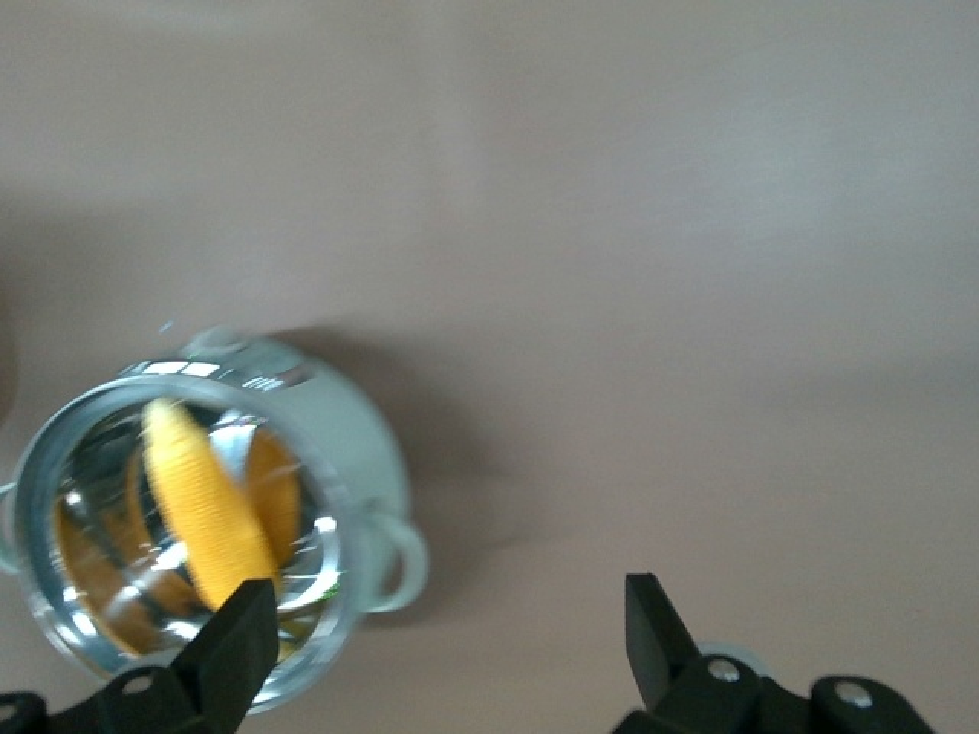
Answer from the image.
How far must I translate sideways so my jaws align with the pot at [361, 459]?
1) left by 7.7 cm 2) right by 7.7 cm
1) left by 7.7 cm
Along the approach direction, how far is the pot at [361, 459] past the fingertips?
1) 36.9 cm 2) 15.9 cm 3) 24.2 cm 4) 10.4 cm
3) 24.2 cm
